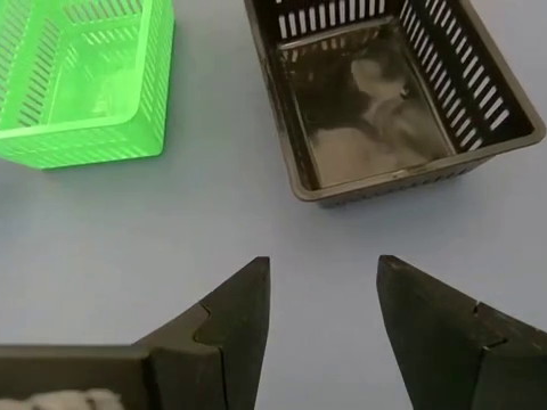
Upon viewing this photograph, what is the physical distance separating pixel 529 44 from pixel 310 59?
0.136 meters

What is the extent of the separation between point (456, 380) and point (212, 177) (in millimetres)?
174

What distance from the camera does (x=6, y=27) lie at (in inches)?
9.07

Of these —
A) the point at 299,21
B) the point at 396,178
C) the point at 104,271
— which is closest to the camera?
the point at 396,178

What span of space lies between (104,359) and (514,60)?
10.46 inches

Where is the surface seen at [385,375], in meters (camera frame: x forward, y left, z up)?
(0.164, -0.051, -0.077)

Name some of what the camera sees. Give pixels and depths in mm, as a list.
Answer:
- green basket (65, 74): 264 mm

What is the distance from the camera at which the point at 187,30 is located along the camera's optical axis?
266mm

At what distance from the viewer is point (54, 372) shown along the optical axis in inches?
1.42

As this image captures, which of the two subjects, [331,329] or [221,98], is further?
[221,98]

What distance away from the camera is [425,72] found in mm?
217

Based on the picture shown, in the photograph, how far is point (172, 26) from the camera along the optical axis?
26.0 centimetres

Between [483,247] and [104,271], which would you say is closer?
[483,247]

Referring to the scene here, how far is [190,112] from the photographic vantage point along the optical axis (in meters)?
0.237

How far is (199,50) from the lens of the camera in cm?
25.7

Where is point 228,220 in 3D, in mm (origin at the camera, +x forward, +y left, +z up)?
(205, 25, -9)

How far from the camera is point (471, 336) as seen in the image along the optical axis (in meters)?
0.060

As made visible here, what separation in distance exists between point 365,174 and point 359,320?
0.078 metres
